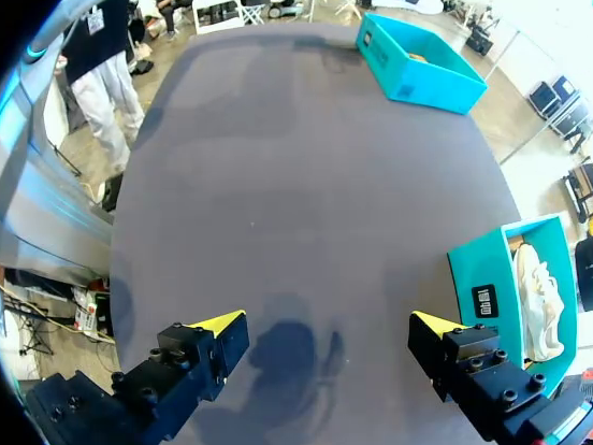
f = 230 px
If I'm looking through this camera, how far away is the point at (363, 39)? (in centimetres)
54.2

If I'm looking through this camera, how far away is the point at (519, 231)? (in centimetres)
28.3

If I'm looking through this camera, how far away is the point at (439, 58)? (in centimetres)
53.5

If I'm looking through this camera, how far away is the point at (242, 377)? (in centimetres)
27.4

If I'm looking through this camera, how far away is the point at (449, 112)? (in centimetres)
50.6

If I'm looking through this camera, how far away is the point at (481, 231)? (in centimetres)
36.9

